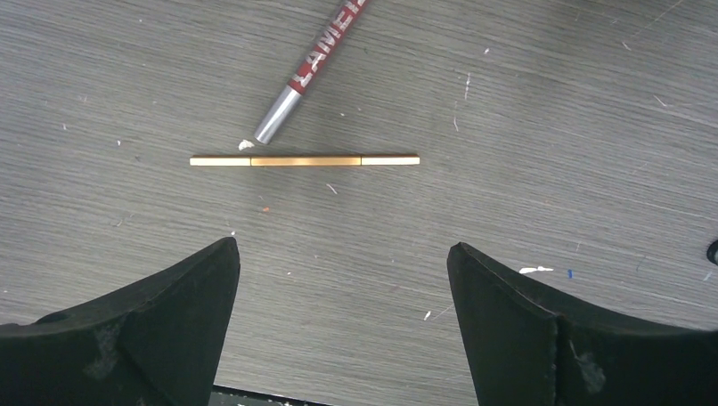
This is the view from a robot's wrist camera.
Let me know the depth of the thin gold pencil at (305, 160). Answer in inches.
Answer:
10.1 in
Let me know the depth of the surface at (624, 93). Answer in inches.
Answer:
10.6 in
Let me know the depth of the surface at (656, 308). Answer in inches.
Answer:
12.4 in
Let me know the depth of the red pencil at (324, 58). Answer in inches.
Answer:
9.3 in
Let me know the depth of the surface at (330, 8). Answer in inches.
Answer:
9.4 in
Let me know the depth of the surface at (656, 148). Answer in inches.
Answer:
11.0 in
